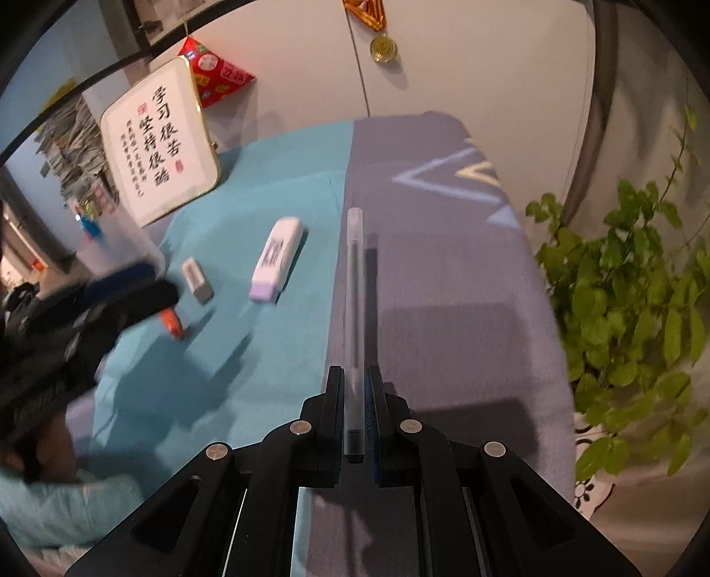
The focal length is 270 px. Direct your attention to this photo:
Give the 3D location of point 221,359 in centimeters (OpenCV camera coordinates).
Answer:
(-9.4, 4.0, 17.8)

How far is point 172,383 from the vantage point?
173mm

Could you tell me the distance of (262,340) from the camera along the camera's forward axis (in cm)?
18.0

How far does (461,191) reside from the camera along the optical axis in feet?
0.745

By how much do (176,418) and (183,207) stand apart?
12.23 inches

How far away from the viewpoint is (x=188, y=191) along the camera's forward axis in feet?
1.062

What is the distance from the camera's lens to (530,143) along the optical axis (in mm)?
469

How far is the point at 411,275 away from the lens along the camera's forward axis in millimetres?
187

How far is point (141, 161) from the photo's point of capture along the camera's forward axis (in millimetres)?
284

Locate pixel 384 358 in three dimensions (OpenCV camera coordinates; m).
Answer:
(0.018, 0.032, 0.157)

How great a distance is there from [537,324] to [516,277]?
3.8cm

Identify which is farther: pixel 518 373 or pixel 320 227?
pixel 320 227

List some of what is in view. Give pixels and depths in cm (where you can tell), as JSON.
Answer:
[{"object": "dark ink core", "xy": [355, 284], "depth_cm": 15.5}, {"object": "grey-blue cloth band", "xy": [444, 275]}]

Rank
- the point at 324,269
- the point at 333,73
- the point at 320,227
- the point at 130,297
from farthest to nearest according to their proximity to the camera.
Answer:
the point at 333,73 → the point at 320,227 → the point at 324,269 → the point at 130,297

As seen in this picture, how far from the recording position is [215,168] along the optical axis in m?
0.315

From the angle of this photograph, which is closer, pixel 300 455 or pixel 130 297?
pixel 300 455

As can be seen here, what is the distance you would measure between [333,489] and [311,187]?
0.272 metres

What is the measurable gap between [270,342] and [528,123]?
2.238ft
